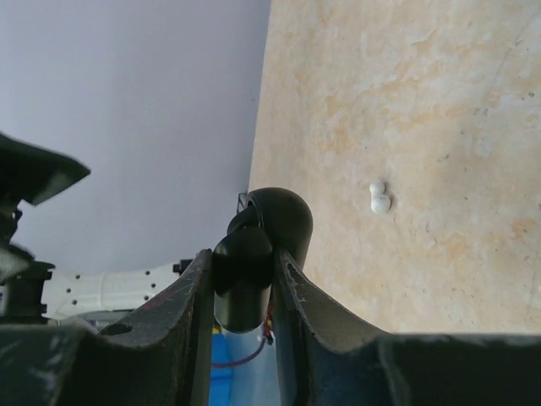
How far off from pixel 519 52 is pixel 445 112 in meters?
0.057

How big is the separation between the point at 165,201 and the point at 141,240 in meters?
0.109

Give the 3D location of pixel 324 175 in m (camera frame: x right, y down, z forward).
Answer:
(0.063, -0.033, 0.438)

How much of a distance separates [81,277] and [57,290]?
0.113 feet

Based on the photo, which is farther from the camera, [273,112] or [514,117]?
[273,112]

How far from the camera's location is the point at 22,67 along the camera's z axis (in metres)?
0.641

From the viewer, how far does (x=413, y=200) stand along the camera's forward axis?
0.288m

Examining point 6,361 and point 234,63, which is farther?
point 234,63

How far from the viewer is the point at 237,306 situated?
14.1 cm

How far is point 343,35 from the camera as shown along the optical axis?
403 millimetres

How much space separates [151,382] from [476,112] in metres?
0.249

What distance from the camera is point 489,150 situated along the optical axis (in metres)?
0.225

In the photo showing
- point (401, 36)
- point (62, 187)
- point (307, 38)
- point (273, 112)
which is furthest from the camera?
point (273, 112)

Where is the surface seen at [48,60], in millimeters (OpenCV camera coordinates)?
(-405, -260, 648)

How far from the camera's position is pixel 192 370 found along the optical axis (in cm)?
7.9

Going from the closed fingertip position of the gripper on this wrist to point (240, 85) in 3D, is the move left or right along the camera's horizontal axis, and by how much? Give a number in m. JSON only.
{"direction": "left", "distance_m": 0.053}

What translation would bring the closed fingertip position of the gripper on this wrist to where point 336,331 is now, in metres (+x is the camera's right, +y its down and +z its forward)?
(0.023, 0.003, -0.077)

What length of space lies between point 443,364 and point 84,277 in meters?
0.565

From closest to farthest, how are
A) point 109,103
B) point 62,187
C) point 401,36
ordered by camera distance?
point 62,187 < point 401,36 < point 109,103

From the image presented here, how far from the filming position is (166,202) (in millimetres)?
808

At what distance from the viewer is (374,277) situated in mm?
334

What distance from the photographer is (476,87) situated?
23.5 centimetres

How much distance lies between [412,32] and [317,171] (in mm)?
199

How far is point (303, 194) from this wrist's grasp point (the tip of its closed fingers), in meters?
0.358

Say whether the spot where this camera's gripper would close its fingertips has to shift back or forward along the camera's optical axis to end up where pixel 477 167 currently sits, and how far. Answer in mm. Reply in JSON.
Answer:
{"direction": "forward", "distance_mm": 84}

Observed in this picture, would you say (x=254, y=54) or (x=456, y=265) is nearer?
(x=456, y=265)

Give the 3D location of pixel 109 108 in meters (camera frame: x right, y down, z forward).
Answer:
(-0.317, -0.185, 0.706)
